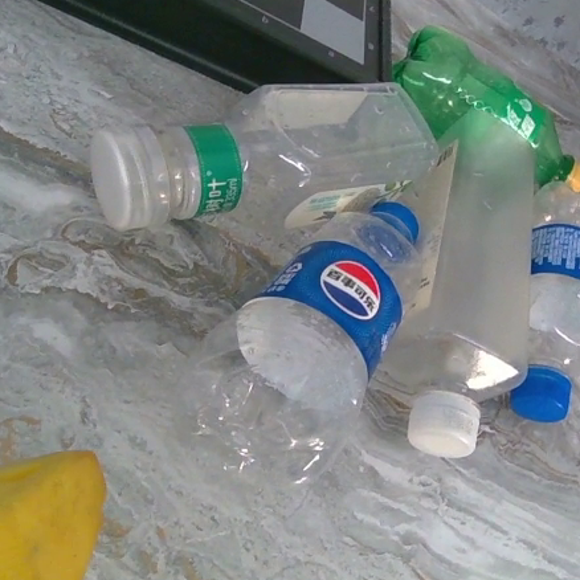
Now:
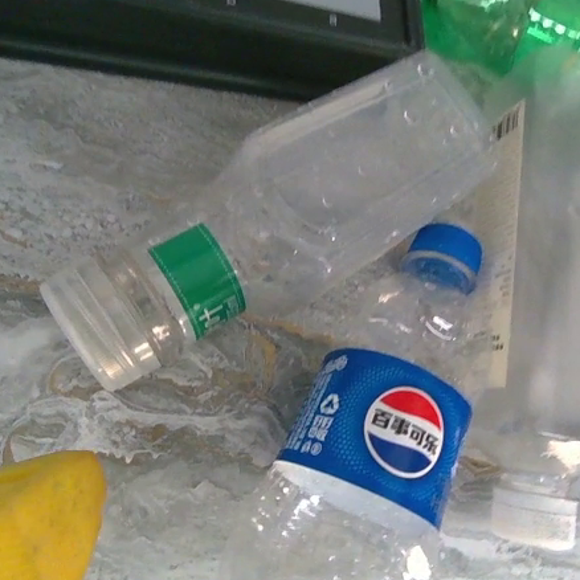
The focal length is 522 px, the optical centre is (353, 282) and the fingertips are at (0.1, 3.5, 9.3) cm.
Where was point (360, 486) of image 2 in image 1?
[313, 309]
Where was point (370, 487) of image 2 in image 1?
[321, 310]
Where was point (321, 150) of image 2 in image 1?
[316, 107]
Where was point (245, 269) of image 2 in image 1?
[246, 168]
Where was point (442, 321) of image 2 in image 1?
[387, 249]
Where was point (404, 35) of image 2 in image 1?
[378, 77]
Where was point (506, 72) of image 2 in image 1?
[446, 129]
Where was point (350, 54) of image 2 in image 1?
[339, 77]
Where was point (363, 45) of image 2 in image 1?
[350, 73]
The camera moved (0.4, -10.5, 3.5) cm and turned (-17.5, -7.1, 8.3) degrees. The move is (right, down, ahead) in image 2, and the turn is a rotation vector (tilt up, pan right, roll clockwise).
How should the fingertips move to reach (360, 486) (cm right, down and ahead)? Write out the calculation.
Same point in image 1: (313, 309)
Lens distortion: small
Without the rotation = (313, 309) rotated by (17.5, 7.1, -8.3) degrees = (370, 148)
Disparity in y = 148 − 486 = -338 px
Pixels from centre = 148 − 282 = -134 px
Depth = (focal length × move down − pixels from centre × move ahead) ÷ disparity = (522 × (-10.5) − (-134) × 3.5) ÷ (-338) = (-5481 − (-469)) ÷ (-338) = -5012 ÷ (-338) = 14.8 cm
Right of the camera = (x − centre x) × depth ÷ focal length = (360 − 353) × 14.8 ÷ 522 = 0.2 cm
Down from the camera = (y − centre y) × depth ÷ focal length = (486 − 282) × 14.8 ÷ 522 = 5.8 cm
Offset = (right, down, depth) − fingertips = (0.2, 5.8, 14.8) − (0.1, 3.5, 9.3) = (0.1, 2.3, 5.5) cm
Is that point where the fingertips would close? no
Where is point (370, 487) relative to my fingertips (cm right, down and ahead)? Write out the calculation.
Same point in image 1: (321, 310)
Lens distortion: small
Without the rotation = (321, 310) rotated by (17.5, 7.1, -8.3) degrees = (379, 148)
Disparity in y = 148 − 487 = -339 px
Pixels from centre = 148 − 282 = -134 px
Depth = (focal length × move down − pixels from centre × move ahead) ÷ disparity = (522 × (-10.5) − (-134) × 3.5) ÷ (-339) = (-5481 − (-469)) ÷ (-339) = -5012 ÷ (-339) = 14.8 cm
Right of the camera = (x − centre x) × depth ÷ focal length = (370 − 353) × 14.8 ÷ 522 = 0.5 cm
Down from the camera = (y − centre y) × depth ÷ focal length = (487 − 282) × 14.8 ÷ 522 = 5.8 cm
Offset = (right, down, depth) − fingertips = (0.5, 5.8, 14.8) − (0.1, 3.5, 9.3) = (0.4, 2.3, 5.5) cm
Is that point where the fingertips would close? no
